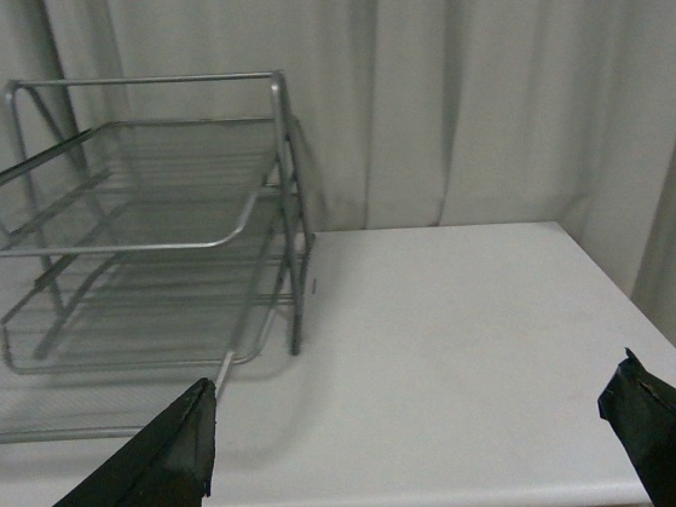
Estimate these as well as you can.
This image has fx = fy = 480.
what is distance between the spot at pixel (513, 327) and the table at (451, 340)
About 7.6 cm
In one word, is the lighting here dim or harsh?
Dim
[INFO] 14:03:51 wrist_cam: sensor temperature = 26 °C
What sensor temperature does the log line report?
The log line reports a sensor temperature of 26 °C.
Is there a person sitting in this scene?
No, nobody is visible.
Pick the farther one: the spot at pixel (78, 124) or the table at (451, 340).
The spot at pixel (78, 124)
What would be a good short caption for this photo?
Wire rack on a white table
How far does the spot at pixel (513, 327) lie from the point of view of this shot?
About 52.7 cm
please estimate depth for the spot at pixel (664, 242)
About 71.0 cm
